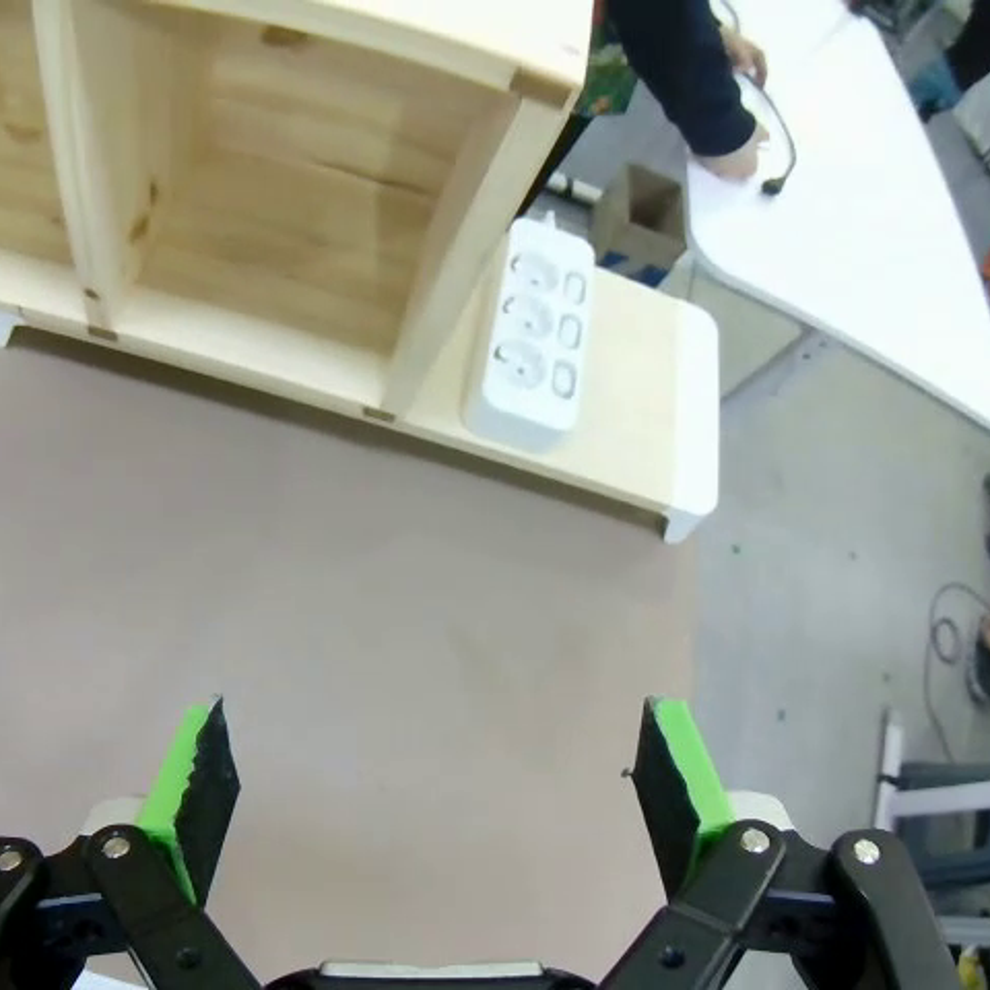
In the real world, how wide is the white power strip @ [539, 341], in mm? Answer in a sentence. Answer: From the image, the width of the white power strip @ [539, 341] is estimated at 71 millimeters.
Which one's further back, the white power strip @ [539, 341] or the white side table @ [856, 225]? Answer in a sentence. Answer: Of the two, the white power strip @ [539, 341] and the white side table @ [856, 225], the farther is the white side table.
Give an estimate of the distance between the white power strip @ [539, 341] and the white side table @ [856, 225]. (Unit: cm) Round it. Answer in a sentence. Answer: The segment joining the white power strip @ [539, 341] and the white side table @ [856, 225] has a length of 70 centimeters.
